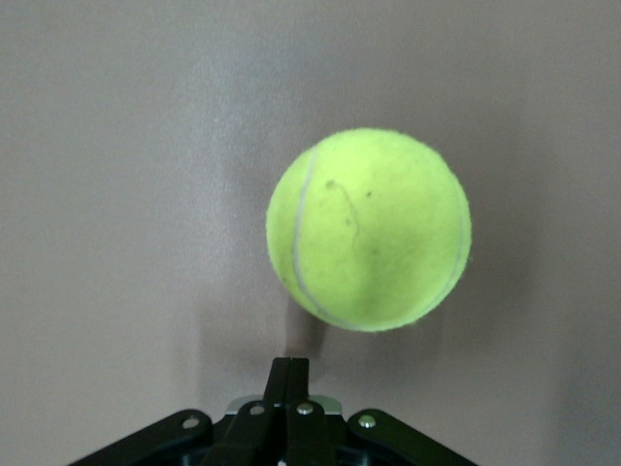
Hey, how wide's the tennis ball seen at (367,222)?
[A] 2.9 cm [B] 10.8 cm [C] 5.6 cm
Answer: C
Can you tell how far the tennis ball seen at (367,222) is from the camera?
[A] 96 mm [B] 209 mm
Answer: A
